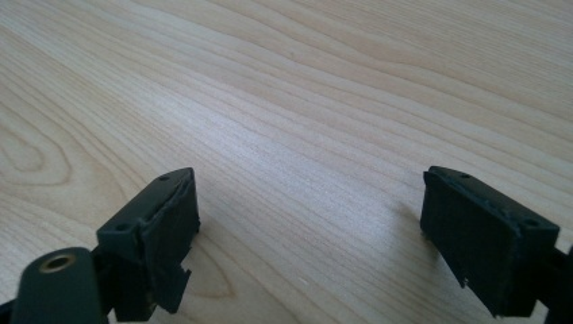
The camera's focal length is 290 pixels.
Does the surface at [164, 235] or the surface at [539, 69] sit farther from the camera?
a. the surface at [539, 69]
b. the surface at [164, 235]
a
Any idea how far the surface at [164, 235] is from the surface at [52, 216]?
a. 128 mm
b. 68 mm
b
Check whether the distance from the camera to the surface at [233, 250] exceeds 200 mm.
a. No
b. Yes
a
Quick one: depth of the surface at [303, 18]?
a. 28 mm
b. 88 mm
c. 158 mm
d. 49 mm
c
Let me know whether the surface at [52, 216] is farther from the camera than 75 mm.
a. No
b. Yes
b
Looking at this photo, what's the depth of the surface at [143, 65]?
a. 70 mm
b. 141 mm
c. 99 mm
b
